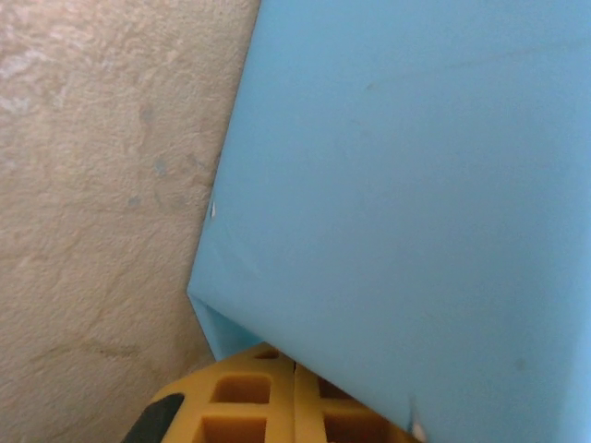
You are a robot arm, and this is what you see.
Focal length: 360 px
Relative to the camera, the spot at (489, 327) sits at a depth of 4.2 cm.
In this image, the depth of the spot at (148, 108) is roughly 6.7 cm.
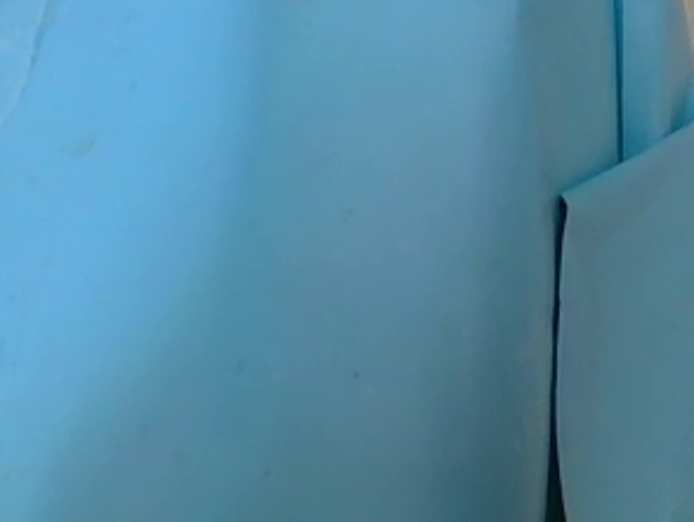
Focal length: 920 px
Relative to the camera, the spot at (631, 452) sits at a depth of 10.1 cm.
In this image, the depth of the spot at (182, 213) is roughly 11.2 cm.
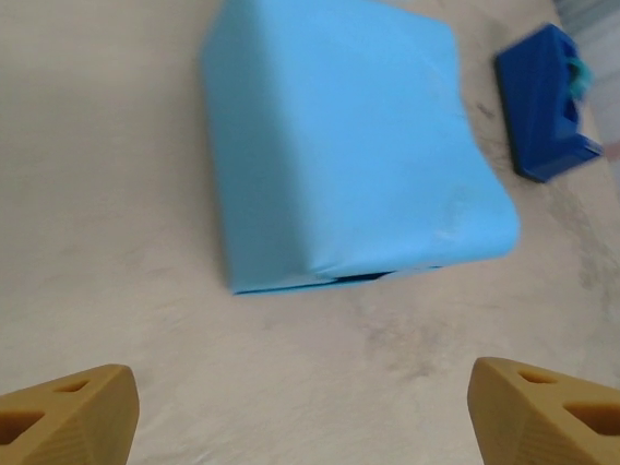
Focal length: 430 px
Relative to the camera, the spot at (377, 133) sits at a depth of 20.6 cm.
In this image, the depth of the spot at (407, 226) is roughly 19.8 cm.
